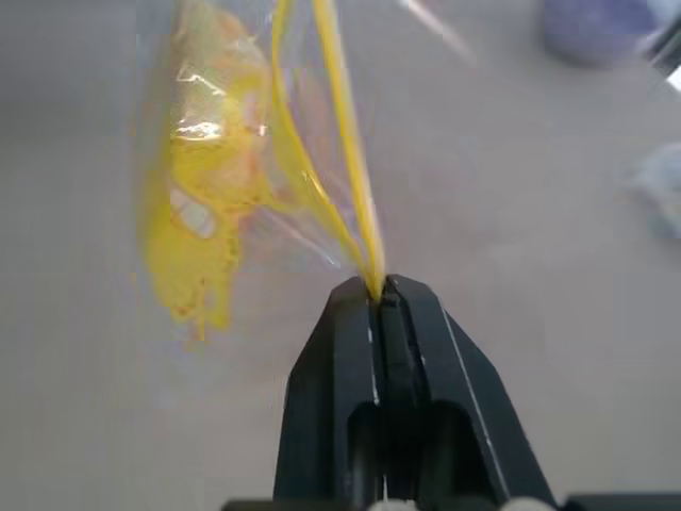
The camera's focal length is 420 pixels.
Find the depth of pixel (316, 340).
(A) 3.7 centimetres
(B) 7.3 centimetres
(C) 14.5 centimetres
B
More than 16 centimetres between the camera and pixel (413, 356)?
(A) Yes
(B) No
B
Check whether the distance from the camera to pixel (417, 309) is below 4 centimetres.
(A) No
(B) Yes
A
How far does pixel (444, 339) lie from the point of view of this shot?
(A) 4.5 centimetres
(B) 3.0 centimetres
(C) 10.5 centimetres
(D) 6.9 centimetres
D
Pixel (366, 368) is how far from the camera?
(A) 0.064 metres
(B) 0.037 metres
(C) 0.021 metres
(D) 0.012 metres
A
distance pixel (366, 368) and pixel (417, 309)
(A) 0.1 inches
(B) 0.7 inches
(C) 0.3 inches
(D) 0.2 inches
B
